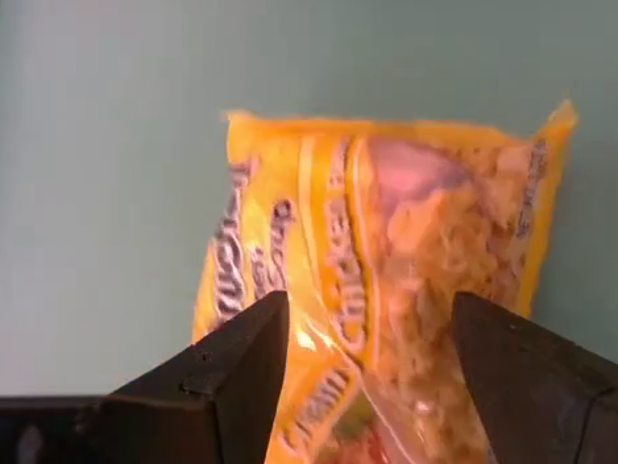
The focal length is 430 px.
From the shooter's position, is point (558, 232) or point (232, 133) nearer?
point (558, 232)

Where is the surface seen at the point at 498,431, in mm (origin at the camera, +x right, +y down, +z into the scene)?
(37, 39, 81)

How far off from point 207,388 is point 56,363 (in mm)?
208

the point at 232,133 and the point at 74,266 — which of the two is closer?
the point at 232,133

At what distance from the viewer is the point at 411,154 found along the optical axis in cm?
11.9

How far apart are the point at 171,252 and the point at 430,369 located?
0.134 m

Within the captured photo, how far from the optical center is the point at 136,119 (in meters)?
0.228

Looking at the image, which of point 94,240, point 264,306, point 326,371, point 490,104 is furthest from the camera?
point 94,240

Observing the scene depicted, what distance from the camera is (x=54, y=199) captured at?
0.248 m

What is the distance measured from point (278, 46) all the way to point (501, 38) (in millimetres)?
95

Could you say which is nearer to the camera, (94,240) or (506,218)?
(506,218)

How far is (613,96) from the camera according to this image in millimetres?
130

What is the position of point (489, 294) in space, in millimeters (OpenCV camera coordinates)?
(49, 17, 112)

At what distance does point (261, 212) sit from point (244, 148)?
0.086 ft

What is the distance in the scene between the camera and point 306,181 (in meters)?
0.131

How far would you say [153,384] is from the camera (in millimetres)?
63

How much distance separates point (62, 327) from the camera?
0.751ft

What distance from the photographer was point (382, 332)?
0.117 meters

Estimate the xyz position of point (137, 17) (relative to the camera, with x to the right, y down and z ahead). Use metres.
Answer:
(-0.095, -0.119, 0.241)

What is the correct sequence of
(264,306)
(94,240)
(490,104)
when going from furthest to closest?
(94,240), (490,104), (264,306)

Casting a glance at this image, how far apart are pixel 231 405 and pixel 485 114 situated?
0.424ft

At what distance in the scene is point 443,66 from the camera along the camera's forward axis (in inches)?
6.17
